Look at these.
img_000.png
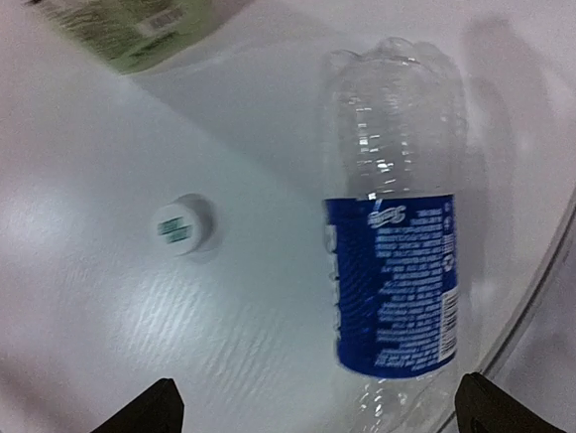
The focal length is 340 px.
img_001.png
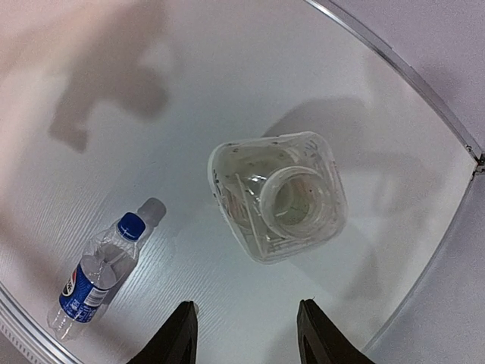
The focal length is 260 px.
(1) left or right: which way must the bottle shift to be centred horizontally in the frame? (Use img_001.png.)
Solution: right
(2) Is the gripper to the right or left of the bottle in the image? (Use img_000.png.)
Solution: left
